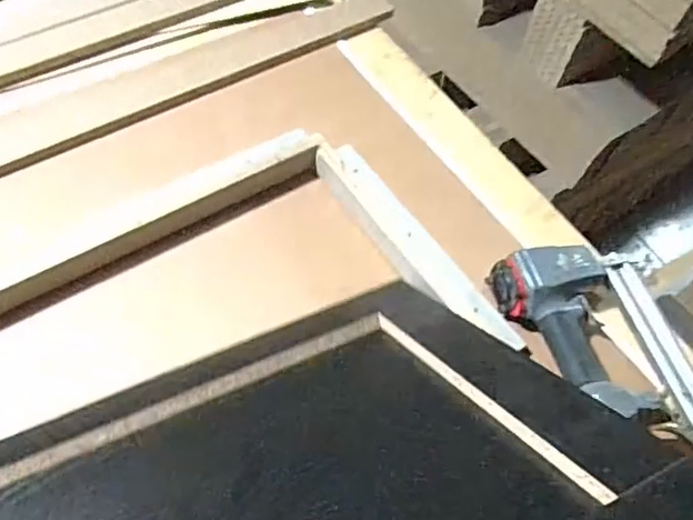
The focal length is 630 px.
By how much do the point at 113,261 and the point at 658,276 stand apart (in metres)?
1.342

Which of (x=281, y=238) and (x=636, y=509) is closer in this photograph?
(x=636, y=509)

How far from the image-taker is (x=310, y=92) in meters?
0.853

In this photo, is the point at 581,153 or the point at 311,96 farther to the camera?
the point at 581,153

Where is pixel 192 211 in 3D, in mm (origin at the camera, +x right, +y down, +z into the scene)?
(-176, -55, 711)

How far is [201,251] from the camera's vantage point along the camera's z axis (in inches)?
29.77

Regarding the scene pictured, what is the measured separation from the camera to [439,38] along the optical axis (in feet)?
4.539

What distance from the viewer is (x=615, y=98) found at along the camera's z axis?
117.7 cm

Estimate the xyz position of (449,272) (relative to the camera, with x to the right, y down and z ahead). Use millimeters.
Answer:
(114, 14, 703)

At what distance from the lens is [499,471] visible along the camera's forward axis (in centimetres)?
43.5

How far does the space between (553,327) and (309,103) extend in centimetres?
43.7

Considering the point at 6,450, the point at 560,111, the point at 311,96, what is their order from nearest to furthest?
the point at 6,450 → the point at 311,96 → the point at 560,111

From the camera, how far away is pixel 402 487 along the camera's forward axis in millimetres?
443

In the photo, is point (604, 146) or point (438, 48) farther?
point (438, 48)

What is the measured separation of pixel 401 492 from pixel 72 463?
278 mm

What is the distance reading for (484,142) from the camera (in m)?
0.826

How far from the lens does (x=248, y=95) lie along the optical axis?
2.736 feet

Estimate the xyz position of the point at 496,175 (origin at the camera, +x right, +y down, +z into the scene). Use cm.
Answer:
(19.6, -11.1, 82.5)

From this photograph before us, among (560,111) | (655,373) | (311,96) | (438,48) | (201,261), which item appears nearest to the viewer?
(655,373)

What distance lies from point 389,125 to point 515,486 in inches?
20.53

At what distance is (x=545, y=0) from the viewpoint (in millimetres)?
1144

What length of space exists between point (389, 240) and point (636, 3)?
66.4 cm

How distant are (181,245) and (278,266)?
13.6 centimetres
